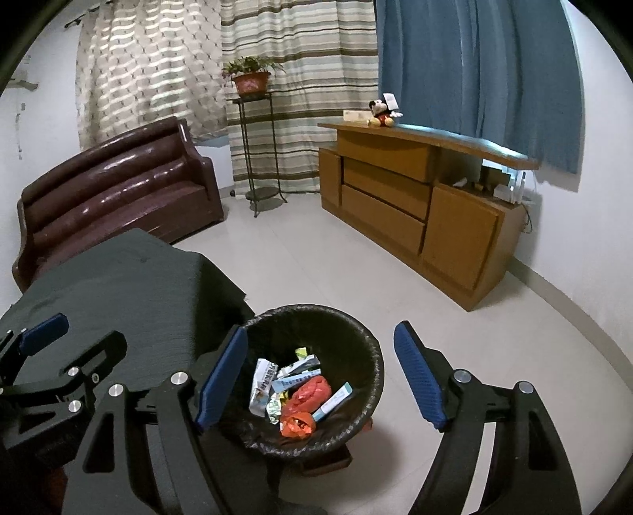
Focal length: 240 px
1. Along the viewing direction, how far away is point 224,118 in centimeters?
178.7
2. Is the gap between the camera and the black-lined trash bin seen at 368,340 smaller than 18 cm? Return a boolean.
False
3. Find the distance between the brown leather sofa seen at 118,190 and the camera. In centimeters, please.
138.3
4. Find out if the Mickey Mouse doll seen at 380,111 is farther than 50 cm from the camera
Return a boolean.
True
5. is the white carton seen at 261,386 closer than 20 cm to the camera
Return a boolean.
False
